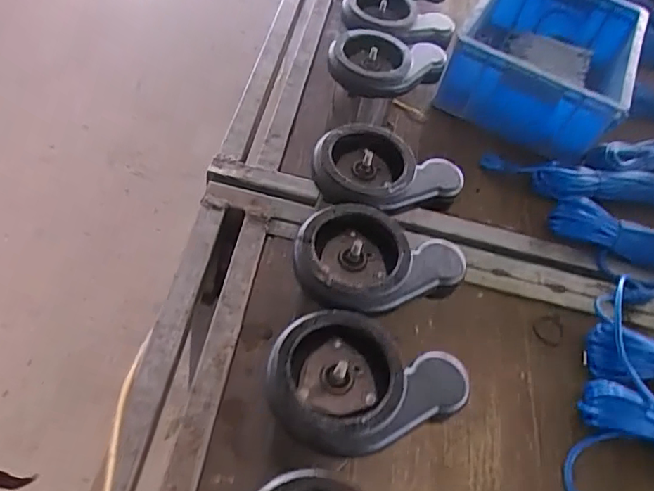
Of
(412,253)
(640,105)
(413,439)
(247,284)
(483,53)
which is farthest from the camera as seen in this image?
(640,105)

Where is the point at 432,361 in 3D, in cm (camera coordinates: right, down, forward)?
(9.4, 10.3, 47.7)

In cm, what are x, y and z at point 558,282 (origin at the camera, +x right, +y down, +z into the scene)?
(35.3, 5.6, 82.6)

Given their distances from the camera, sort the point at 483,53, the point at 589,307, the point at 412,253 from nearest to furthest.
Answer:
the point at 412,253 → the point at 589,307 → the point at 483,53

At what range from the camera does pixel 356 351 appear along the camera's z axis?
0.490m

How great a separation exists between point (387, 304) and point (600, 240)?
513mm

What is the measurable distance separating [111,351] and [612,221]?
1302 millimetres

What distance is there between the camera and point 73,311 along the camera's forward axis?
157.4 centimetres

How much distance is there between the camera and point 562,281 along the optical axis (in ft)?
2.716

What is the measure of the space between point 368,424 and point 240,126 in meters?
0.593

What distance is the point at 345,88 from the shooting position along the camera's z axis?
2.529 feet

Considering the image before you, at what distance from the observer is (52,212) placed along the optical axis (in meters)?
1.700

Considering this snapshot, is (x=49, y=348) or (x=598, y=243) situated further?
(x=49, y=348)

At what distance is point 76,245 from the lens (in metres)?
1.656

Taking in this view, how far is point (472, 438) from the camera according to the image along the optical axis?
0.639m

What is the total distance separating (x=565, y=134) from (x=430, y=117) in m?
0.250

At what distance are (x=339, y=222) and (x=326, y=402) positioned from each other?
18.7 cm

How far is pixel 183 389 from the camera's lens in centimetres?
137.9

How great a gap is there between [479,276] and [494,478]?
281 mm

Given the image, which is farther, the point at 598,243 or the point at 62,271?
the point at 62,271

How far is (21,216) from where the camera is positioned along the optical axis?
167.3 cm

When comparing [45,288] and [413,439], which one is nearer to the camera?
[413,439]

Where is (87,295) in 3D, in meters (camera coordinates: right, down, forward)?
(-0.709, 0.149, 1.598)
